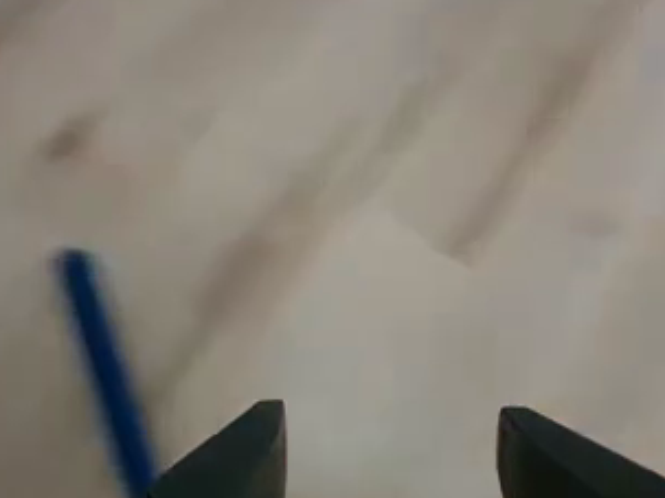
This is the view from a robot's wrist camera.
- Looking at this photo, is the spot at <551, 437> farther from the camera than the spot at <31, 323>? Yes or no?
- No.
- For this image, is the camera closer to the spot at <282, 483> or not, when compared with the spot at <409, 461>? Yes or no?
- Yes.
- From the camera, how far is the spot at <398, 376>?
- The camera is separated from the spot at <398, 376> by 22.7 cm.
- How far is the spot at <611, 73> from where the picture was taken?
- Seen from the camera, the spot at <611, 73> lies at a depth of 27.6 cm.
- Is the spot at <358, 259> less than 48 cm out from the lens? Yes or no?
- Yes.
